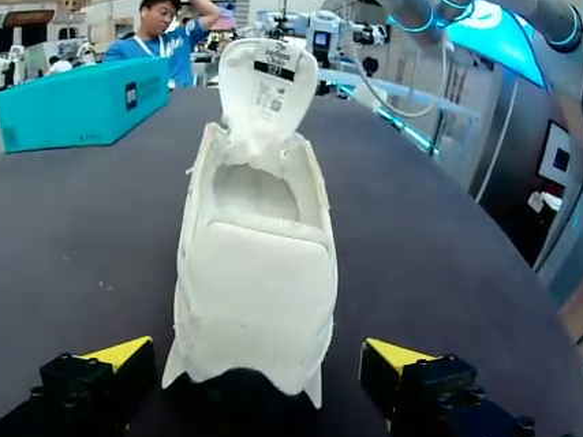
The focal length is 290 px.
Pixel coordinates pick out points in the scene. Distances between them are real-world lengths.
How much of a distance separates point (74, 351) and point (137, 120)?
51.6 centimetres

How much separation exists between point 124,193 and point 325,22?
2.93 metres

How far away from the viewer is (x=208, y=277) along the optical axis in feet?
0.27

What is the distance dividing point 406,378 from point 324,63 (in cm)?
329.0

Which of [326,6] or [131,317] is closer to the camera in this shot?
[131,317]

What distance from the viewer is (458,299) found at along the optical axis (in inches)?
9.33

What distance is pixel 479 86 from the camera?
2629mm

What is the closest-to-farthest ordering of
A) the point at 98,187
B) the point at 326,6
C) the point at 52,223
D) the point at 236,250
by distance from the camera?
the point at 236,250, the point at 52,223, the point at 98,187, the point at 326,6

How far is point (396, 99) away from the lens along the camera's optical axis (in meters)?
3.95

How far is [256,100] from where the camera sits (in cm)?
20.3

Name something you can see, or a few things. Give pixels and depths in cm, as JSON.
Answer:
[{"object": "white shoe", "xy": [256, 254], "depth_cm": 8.1}]

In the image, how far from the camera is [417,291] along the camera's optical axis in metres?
0.24

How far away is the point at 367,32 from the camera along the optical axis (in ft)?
7.79

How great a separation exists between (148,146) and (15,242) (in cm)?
27.4

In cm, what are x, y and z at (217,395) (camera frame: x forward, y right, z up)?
(14.2, -4.1, -10.3)

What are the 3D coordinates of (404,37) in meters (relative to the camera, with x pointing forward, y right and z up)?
(3.933, 1.996, 3.055)

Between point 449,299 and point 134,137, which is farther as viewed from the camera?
point 134,137

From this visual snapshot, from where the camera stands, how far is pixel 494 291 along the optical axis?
0.831 ft
